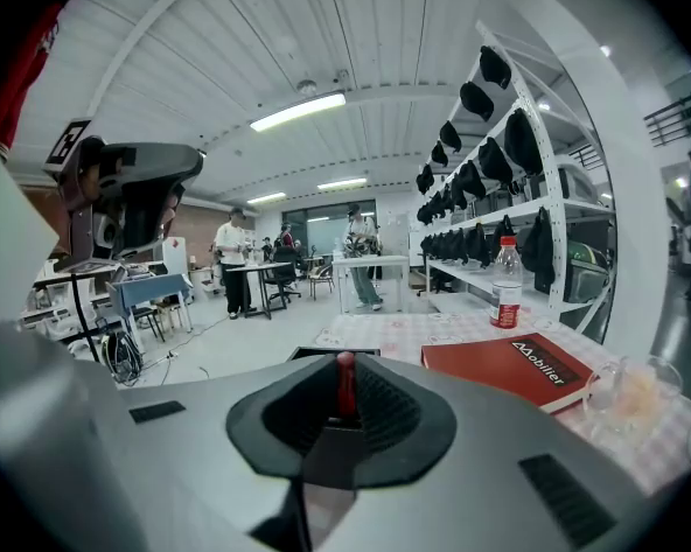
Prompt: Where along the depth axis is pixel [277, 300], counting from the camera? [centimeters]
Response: Its depth is about 331.2 centimeters.

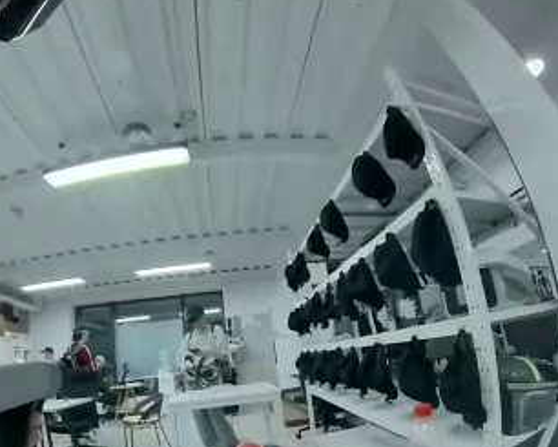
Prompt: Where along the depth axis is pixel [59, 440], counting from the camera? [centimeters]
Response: Its depth is about 208.9 centimeters.

